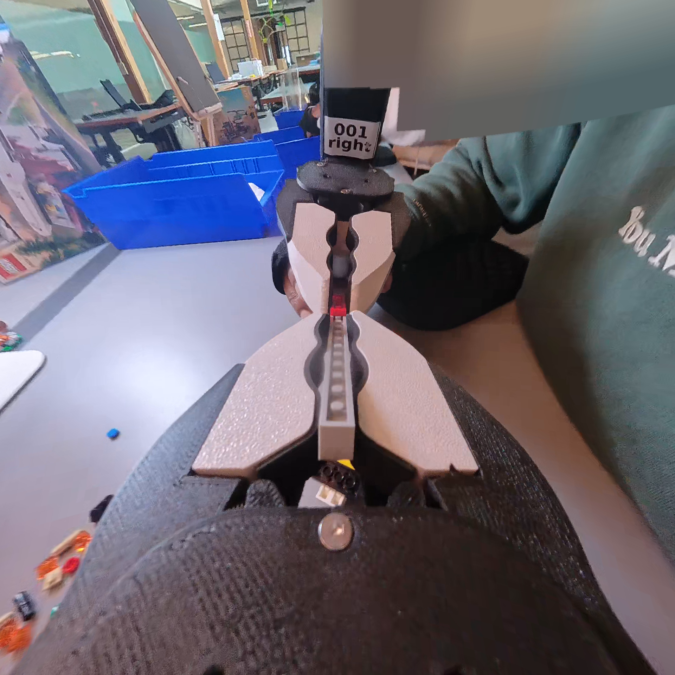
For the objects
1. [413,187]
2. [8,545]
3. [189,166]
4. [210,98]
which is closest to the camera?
[8,545]

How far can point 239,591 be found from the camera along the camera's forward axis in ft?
0.140

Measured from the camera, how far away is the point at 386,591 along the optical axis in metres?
0.043

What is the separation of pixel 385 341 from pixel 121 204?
1.701 feet

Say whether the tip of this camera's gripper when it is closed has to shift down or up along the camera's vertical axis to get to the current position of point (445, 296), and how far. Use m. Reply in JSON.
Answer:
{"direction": "up", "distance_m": 0.033}

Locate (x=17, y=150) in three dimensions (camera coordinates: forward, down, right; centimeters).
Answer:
(40.9, -27.0, -46.2)

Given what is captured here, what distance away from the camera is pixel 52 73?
3.585 m

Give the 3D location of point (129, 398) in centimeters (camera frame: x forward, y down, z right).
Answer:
(26.2, 5.6, -19.2)

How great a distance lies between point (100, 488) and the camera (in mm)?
205

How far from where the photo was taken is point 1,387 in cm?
28.2

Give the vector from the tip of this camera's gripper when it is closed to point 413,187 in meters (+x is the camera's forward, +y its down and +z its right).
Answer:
(0.187, -0.166, 0.089)

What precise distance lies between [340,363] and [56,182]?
24.88 inches

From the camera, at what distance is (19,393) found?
0.279 m

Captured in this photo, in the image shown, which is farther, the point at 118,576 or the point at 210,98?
the point at 210,98

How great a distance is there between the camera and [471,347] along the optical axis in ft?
0.875

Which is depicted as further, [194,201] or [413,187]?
[194,201]

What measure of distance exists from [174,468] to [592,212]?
0.289m

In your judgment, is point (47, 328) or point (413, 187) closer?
point (413, 187)

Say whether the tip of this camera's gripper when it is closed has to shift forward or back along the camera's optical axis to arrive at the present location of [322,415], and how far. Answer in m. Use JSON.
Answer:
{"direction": "back", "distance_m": 0.079}

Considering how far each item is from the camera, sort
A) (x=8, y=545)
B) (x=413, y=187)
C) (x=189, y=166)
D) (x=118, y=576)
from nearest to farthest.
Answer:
(x=118, y=576), (x=8, y=545), (x=413, y=187), (x=189, y=166)

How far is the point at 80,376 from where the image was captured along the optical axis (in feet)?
0.944

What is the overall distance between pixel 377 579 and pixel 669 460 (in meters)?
0.195

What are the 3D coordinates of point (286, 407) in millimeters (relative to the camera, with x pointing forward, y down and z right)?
(79, 20, -14)

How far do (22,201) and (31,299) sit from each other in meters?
0.157

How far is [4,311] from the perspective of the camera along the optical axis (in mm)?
391

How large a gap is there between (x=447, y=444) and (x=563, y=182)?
0.278m

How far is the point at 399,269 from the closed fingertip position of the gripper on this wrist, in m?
0.222
